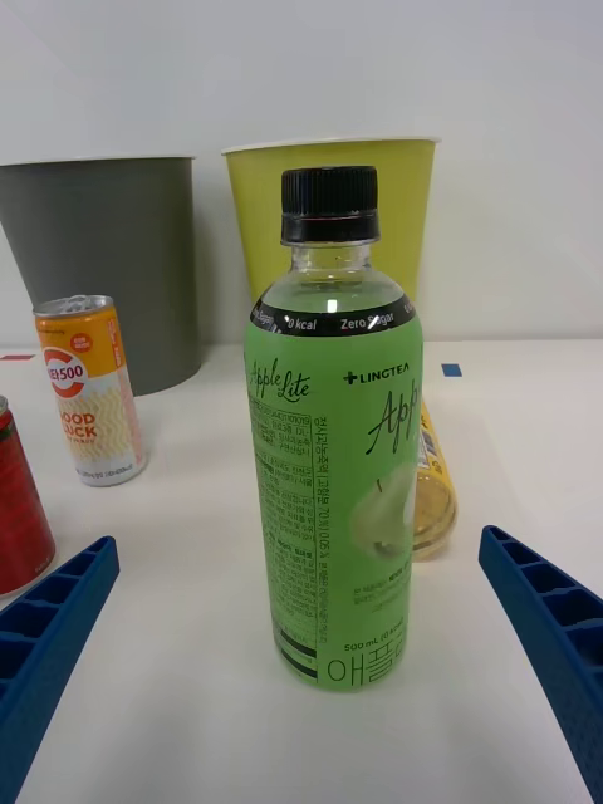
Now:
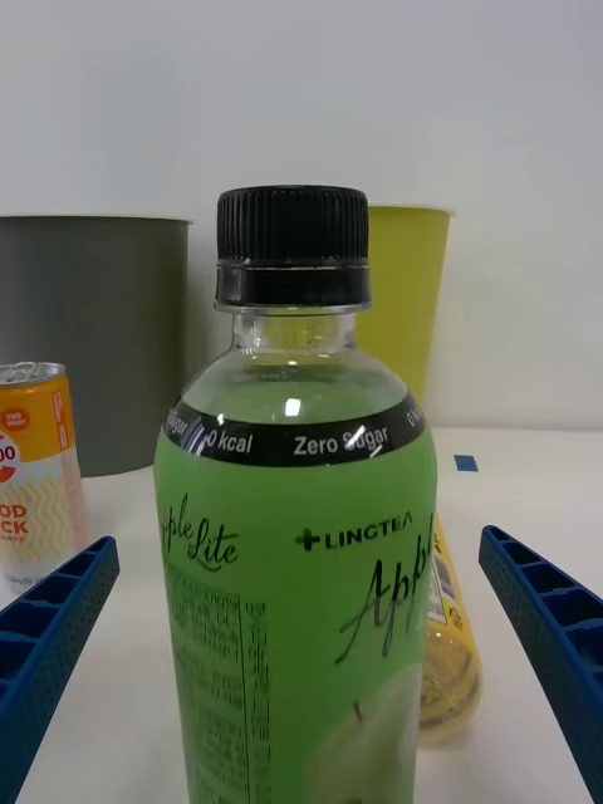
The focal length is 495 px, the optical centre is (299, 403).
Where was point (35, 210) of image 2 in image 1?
[38, 150]
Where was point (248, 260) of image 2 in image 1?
[302, 214]
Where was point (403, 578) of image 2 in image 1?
[404, 404]
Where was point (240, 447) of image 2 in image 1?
[309, 327]
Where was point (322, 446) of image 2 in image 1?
[356, 324]
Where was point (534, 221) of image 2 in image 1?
[513, 142]
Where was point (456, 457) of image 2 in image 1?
[443, 366]
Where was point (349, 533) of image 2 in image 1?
[373, 373]
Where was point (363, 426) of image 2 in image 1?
[379, 312]
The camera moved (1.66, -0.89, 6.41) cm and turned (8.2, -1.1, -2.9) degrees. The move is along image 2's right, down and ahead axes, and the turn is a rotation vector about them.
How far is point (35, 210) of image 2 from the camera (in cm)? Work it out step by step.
Same point in image 1: (38, 150)
Lens distortion: small
Without the rotation = (38, 150) rotated by (-8.2, 1.1, 2.9) degrees = (76, 224)
Shift in x = 76 - 35 = 41 px
Pixels from centre = 76 - 299 = -223 px
Depth = (focal length * move right - pixels from centre * move ahead) / shift = (495 * 1.66 - (-223) * 6.41) / 41 = (821.7 - (-1429.43)) / 41 = 2251.13 / 41 = 54.9 cm
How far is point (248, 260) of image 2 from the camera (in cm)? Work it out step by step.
Same point in image 1: (302, 214)
Lens distortion: small
Without the rotation = (302, 214) rotated by (-8.2, 1.1, 2.9) degrees = (319, 292)
Shift in x = 319 - 248 = 71 px
Pixels from centre = 319 - 299 = 20 px
Depth = (focal length * move right - pixels from centre * move ahead) / shift = (495 * 1.66 - 20 * 6.41) / 71 = (821.7 - 128.2) / 71 = 693.5 / 71 = 9.8 cm
